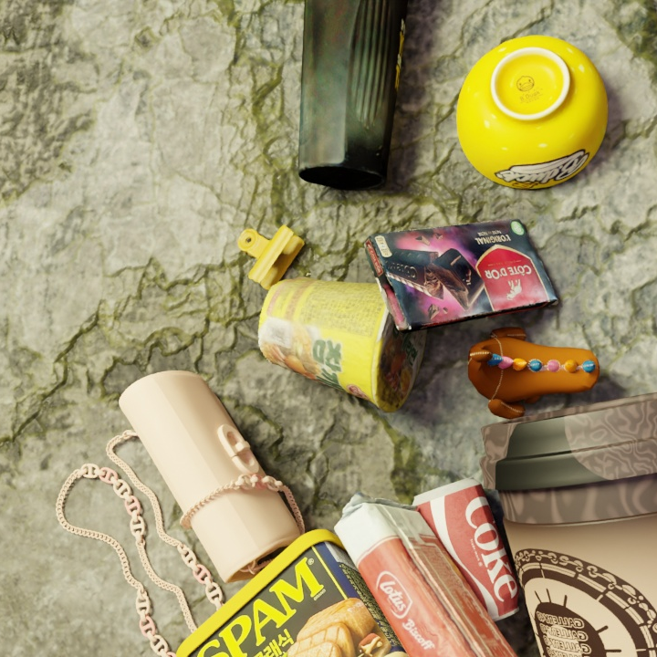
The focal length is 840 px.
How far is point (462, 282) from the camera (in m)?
0.60
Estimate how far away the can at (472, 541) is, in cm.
60.1
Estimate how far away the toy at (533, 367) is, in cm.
59.2
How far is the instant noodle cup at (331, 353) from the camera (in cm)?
63.3
